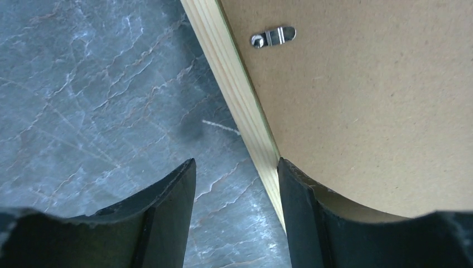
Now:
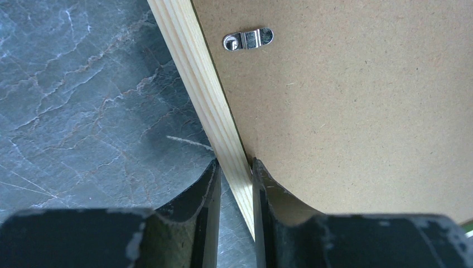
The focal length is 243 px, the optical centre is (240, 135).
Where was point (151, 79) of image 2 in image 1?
[189, 69]
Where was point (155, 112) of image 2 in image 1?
[192, 98]
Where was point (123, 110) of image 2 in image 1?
[167, 97]
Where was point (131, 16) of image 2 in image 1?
[172, 18]
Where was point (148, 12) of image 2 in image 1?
[185, 13]
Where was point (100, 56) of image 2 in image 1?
[150, 52]
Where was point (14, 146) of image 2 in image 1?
[92, 122]
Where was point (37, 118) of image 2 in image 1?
[107, 101]
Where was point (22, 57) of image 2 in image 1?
[99, 55]
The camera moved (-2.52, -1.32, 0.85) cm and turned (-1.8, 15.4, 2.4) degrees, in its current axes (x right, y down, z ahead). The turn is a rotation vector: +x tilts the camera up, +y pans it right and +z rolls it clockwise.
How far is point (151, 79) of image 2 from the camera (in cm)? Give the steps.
Match in image 1: (189, 69)
Lens distortion: small
With the camera's turn undone = (189, 69) rotated by (1.8, -15.4, -2.4) degrees = (111, 57)
Parallax in x = 111 − 151 = -40 px
Pixels from centre = 111 − 240 = -129 px
Depth = (focal length × move right − pixels from centre × move ahead) / parallax = (243 × (-2.52) − (-129) × 0.85) / (-40) = (-612.36 − (-109.65)) / (-40) = -502.71 / (-40) = 12.6 cm
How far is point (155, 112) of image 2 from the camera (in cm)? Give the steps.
Match in image 1: (192, 98)
Lens distortion: small
With the camera's turn undone = (192, 98) rotated by (1.8, -15.4, -2.4) degrees = (116, 90)
Parallax in x = 116 − 155 = -39 px
Pixels from centre = 116 − 240 = -124 px
Depth = (focal length × move right − pixels from centre × move ahead) / parallax = (243 × (-2.52) − (-124) × 0.85) / (-39) = (-612.36 − (-105.4)) / (-39) = -506.96 / (-39) = 13.0 cm
